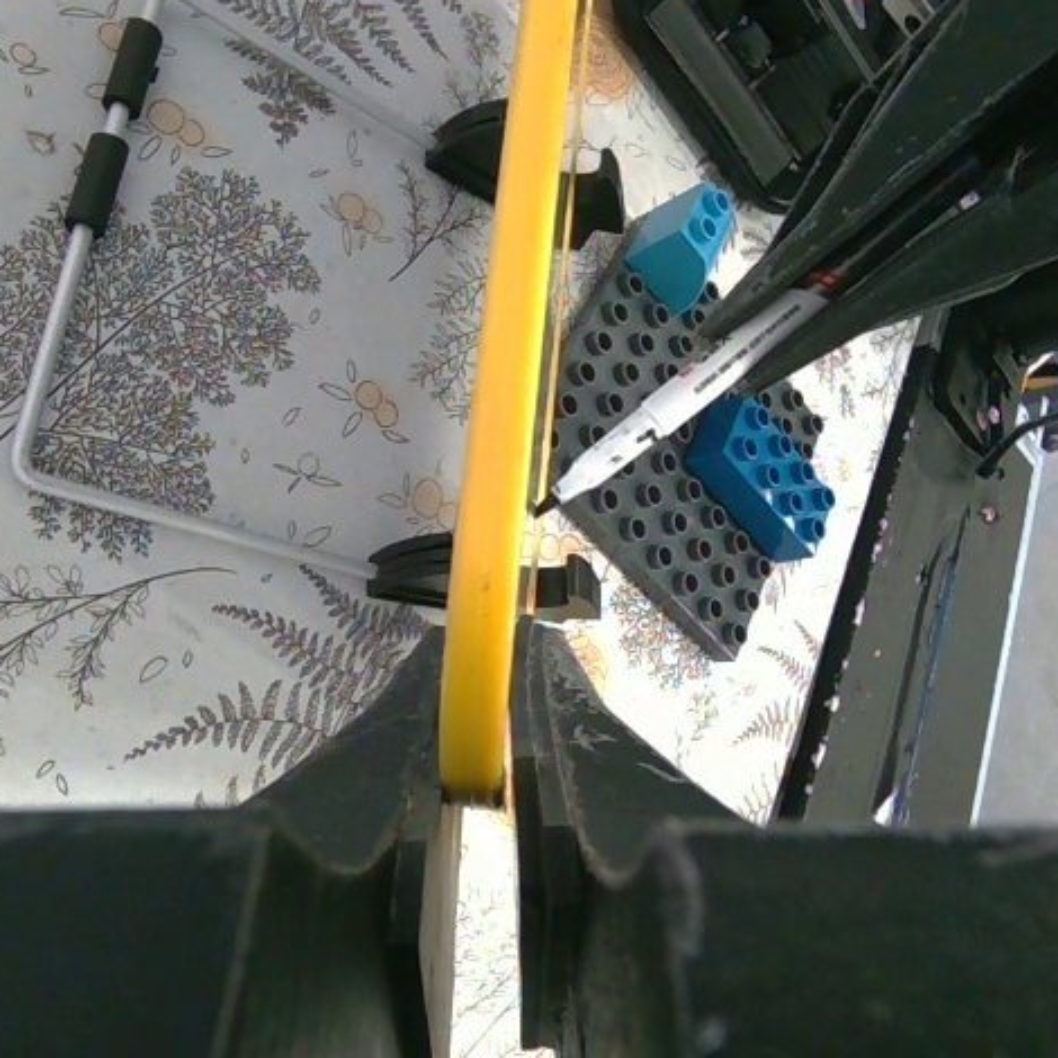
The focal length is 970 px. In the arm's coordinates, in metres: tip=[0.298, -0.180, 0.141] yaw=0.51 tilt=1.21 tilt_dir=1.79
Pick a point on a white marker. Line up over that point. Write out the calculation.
White marker: at (683, 399)
Where the gripper would land: (200, 694)
Offset right in the picture ≈ 0.071 m
Offset up in the picture ≈ 0.065 m
Picture right, in the arm's axes = (cos(yaw), sin(yaw)) = (cos(0.51), sin(0.51)) = (0.873, 0.488)
Picture up, in the arm's axes = (-sin(yaw), cos(yaw)) = (-0.488, 0.873)
Move = offset right × picture right + offset up × picture up = 0.071 × (0.873, 0.488) + 0.065 × (-0.488, 0.873) = (0.030, 0.091) m
New position = tip + move = (0.298, -0.180) + (0.030, 0.091) = (0.328, -0.089) m
Length of the move = √(0.030² + 0.091²) = 0.096 m
Lined up before the move (within 0.02 m)? 0.096 ≥ 0.02, so no
